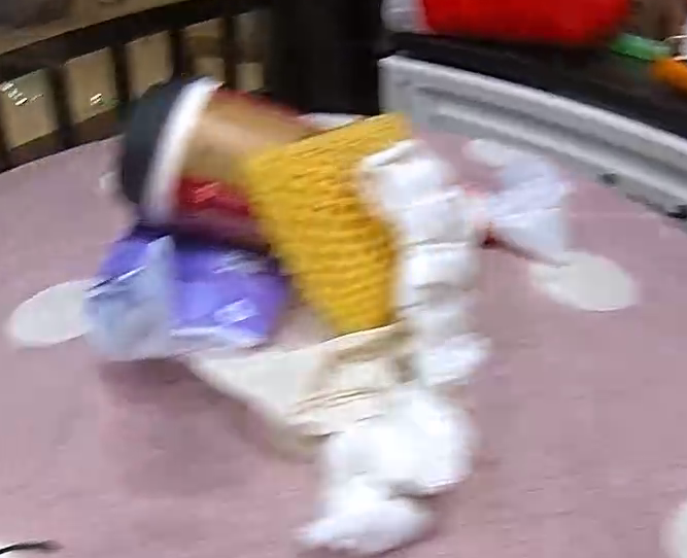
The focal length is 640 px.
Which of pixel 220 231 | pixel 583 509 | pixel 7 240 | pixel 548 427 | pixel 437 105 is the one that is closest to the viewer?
pixel 583 509

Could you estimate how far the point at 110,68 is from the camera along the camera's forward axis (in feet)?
3.85

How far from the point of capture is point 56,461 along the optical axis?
0.25 meters

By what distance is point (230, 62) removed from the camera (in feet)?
4.53

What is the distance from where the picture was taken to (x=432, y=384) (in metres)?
0.22

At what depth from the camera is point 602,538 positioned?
8.51 inches

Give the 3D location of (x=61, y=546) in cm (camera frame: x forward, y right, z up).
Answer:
(21.5, -11.1, -10.3)

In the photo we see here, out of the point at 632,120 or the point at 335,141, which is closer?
the point at 335,141

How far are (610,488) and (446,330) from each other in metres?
0.10

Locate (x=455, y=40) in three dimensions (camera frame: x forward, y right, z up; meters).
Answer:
(0.780, 0.148, 0.315)

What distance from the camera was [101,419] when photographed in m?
0.28

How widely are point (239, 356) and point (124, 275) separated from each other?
76mm

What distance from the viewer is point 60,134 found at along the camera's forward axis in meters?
1.15

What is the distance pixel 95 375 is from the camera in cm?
30.4

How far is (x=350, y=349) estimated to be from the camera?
0.860 feet

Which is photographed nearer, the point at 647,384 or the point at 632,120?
the point at 647,384

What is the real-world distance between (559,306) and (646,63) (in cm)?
58.9

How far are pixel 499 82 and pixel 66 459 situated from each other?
2.147 ft

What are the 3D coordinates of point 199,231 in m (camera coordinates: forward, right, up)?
(0.316, -0.072, 0.025)

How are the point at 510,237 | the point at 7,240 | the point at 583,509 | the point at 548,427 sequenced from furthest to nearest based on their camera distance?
the point at 7,240 > the point at 510,237 > the point at 548,427 > the point at 583,509

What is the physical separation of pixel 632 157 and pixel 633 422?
0.46 m

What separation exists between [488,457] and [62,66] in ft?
3.74

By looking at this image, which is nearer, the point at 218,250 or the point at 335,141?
the point at 335,141
